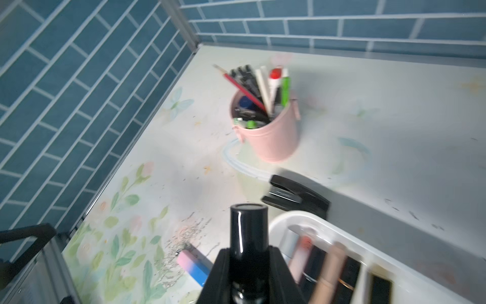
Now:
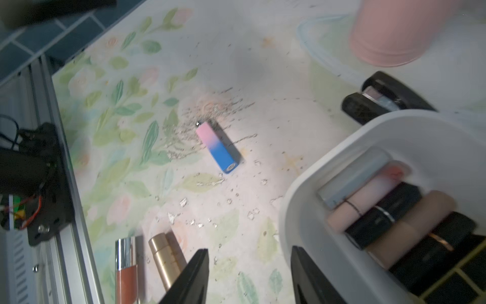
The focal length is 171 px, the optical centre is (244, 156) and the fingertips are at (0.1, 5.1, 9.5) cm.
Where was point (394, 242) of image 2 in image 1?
[321, 296]
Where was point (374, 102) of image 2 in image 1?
[278, 198]
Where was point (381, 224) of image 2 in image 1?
[309, 286]
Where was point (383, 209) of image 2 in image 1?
[306, 274]
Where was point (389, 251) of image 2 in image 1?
[319, 303]
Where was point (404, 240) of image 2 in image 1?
[326, 292]
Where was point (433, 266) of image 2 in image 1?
out of view
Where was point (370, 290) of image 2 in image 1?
out of view
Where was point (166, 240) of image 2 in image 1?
out of view
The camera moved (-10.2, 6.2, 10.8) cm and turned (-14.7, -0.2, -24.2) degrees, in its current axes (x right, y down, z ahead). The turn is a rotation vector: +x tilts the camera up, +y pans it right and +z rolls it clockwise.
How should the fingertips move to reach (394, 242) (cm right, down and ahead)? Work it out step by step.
In image 1: (321, 296)
Lens distortion: small
Corrected for the turn = (321, 296) rotated by (14.7, 0.2, 24.2) degrees = (263, 250)
Parallax in x = 263 - 394 = -131 px
Pixels from centre = 263 - 244 = 19 px
Depth = (focal length * move right - pixels from centre * move ahead) / parallax = (171 * (-10.2) - 19 * 10.8) / (-131) = (-1744.2 - 205.2) / (-131) = -1949.4 / (-131) = 14.9 cm
Right of the camera ~ 13.1 cm
Down from the camera ~ 6.9 cm
From the fingertips = (right, down, depth) - fingertips = (13.1, 6.9, 14.9) - (0.1, 5.1, 9.5) = (13.0, 1.8, 5.4) cm
Between the fingers? no
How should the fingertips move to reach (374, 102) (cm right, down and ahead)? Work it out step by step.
In image 1: (278, 198)
Lens distortion: small
Corrected for the turn = (278, 198) rotated by (14.7, 0.2, 24.2) degrees = (267, 164)
Parallax in x = 267 - 374 = -107 px
Pixels from centre = 267 - 244 = 23 px
Depth = (focal length * move right - pixels from centre * move ahead) / parallax = (171 * (-10.2) - 23 * 10.8) / (-107) = (-1744.2 - 248.4) / (-107) = -1992.6 / (-107) = 18.6 cm
Right of the camera ~ 14.2 cm
Down from the camera ~ -5.5 cm
From the fingertips = (right, down, depth) - fingertips = (14.2, -5.5, 18.6) - (0.1, 5.1, 9.5) = (14.1, -10.6, 9.1) cm
Between the fingers? no
